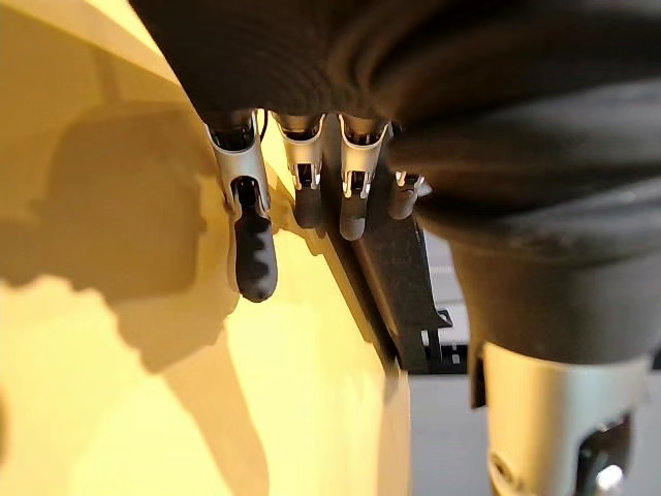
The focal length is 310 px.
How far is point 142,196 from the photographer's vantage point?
78 millimetres

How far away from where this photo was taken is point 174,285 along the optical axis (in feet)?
0.277

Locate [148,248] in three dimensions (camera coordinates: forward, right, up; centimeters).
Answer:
(7.8, -4.7, 0.3)

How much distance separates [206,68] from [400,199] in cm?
11.1

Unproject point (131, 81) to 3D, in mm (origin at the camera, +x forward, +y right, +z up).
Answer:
(78, -51, 45)

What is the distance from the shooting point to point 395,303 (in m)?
0.255

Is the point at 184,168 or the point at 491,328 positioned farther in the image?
the point at 184,168

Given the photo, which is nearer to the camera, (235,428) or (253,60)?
(253,60)

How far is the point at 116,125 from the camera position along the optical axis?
0.073 metres

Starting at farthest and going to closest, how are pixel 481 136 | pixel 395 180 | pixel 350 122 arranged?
pixel 395 180, pixel 350 122, pixel 481 136

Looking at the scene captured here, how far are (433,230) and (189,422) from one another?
8.1cm

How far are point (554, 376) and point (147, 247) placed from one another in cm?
9.1

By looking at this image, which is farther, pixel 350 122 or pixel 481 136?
pixel 350 122

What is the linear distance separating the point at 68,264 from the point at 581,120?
0.293ft

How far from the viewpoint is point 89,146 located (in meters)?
0.067

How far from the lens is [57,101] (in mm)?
62

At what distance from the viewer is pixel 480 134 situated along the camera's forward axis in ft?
0.158

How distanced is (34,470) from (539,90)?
3.91 inches

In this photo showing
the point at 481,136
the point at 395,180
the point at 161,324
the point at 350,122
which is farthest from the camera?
the point at 395,180

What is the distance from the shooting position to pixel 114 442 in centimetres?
6.6

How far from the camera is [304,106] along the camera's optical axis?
0.259ft

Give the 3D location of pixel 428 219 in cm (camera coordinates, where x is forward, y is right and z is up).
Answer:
(6.4, 1.9, 0.8)
